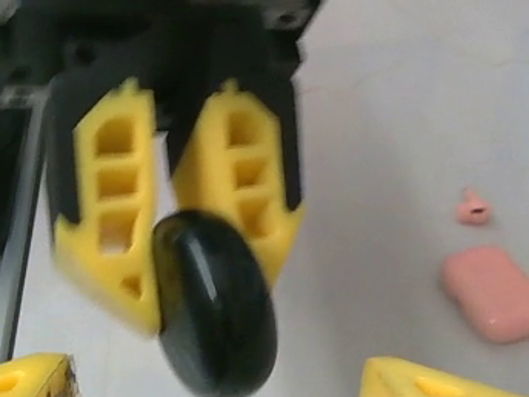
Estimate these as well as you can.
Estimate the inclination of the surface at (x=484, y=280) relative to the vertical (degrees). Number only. 89
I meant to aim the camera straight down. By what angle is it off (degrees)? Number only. 45
